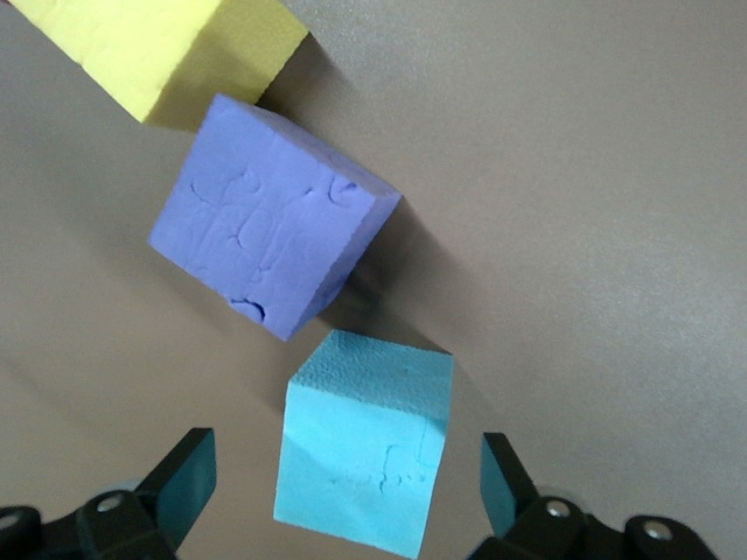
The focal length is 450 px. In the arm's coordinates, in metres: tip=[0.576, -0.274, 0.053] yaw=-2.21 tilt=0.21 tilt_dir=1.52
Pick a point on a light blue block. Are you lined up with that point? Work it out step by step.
Light blue block: pixel (364, 456)
Going straight down, the gripper lands at: (349, 453)
Gap right in the picture ≈ 0.006 m
Gap up in the picture ≈ -0.001 m
Picture right, in the arm's axes = (cos(yaw), sin(yaw)) = (cos(-2.21), sin(-2.21)) = (-0.597, -0.803)
Picture up, in the arm's axes = (-sin(yaw), cos(yaw)) = (0.803, -0.597)
Move = gap right * picture right + gap up * picture up = 0.006 * (-0.597, -0.803) + (-0.001) * (0.803, -0.597) = (-0.004, -0.004) m
New position = tip + move = (0.576, -0.274) + (-0.004, -0.004) = (0.572, -0.278) m
Distance to move = sqrt((-0.004)^2 + (-0.004)^2) = 0.006 m
Lined up (within 0.02 m)? 0.006 < 0.02, so yes
